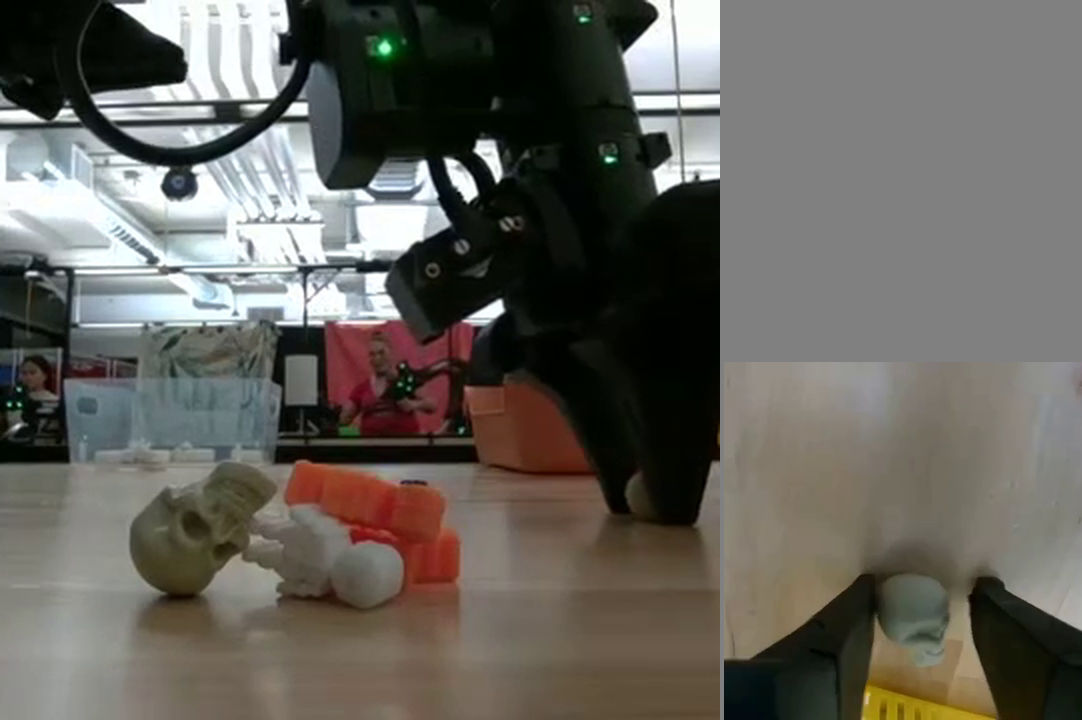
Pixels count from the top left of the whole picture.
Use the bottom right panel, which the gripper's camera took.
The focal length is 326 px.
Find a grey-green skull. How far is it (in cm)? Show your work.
Position in the image: (915, 614)
Edges: (878, 619), (949, 619)
Apparent span = 949 - 878 = 71 px
Real span ≈ 2.1 cm
Depth = focal length · real span / apparent span = 326 · 2.1 / 71 = 9.6 cm
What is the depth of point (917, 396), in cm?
7.6
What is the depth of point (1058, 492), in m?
0.09
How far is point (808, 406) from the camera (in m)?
0.08
